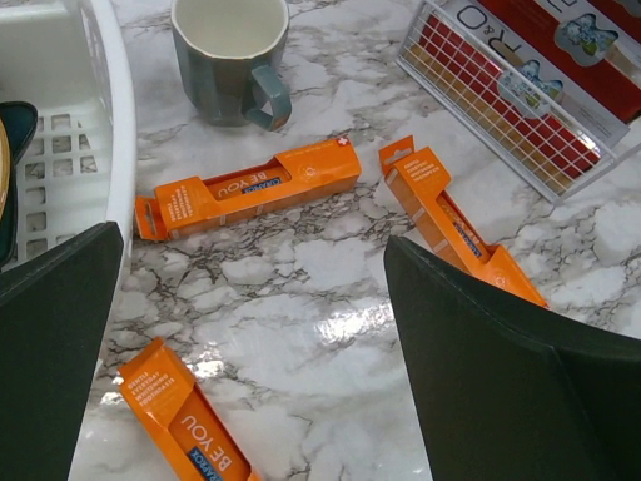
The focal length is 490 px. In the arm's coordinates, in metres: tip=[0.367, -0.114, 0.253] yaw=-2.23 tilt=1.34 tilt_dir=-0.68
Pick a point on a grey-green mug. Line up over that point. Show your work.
Grey-green mug: pixel (229, 16)
Spot straight below the gripper: (231, 354)
Error right in the image ≈ -0.010 m
Error up in the image ≈ 0.225 m
Image right, in the arm's axes = (cos(yaw), sin(yaw)) = (cos(-2.23), sin(-2.23)) = (-0.612, -0.790)
Image up, in the arm's axes = (-sin(yaw), cos(yaw)) = (0.790, -0.612)
Move = error right * image right + error up * image up = -0.010 * (-0.612, -0.790) + 0.225 * (0.790, -0.612) = (0.184, -0.130) m
New position = tip + move = (0.367, -0.114) + (0.184, -0.130) = (0.551, -0.244) m
Length of the move = sqrt(0.184^2 + (-0.130)^2) = 0.225 m
Already lined up (within 0.02 m)? 0.225 >= 0.02, so no
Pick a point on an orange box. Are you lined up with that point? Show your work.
Orange box: pixel (416, 177)
Spot straight below the gripper: (231, 354)
Error right in the image ≈ 0.143 m
Error up in the image ≈ 0.132 m
Image right, in the arm's axes = (cos(yaw), sin(yaw)) = (cos(-2.23), sin(-2.23)) = (-0.612, -0.790)
Image up, in the arm's axes = (-sin(yaw), cos(yaw)) = (0.790, -0.612)
Move = error right * image right + error up * image up = 0.143 * (-0.612, -0.790) + 0.132 * (0.790, -0.612) = (0.017, -0.194) m
New position = tip + move = (0.367, -0.114) + (0.017, -0.194) = (0.384, -0.308) m
Length of the move = sqrt(0.017^2 + (-0.194)^2) = 0.195 m
Lined up (within 0.02 m)? 0.195 >= 0.02, so no
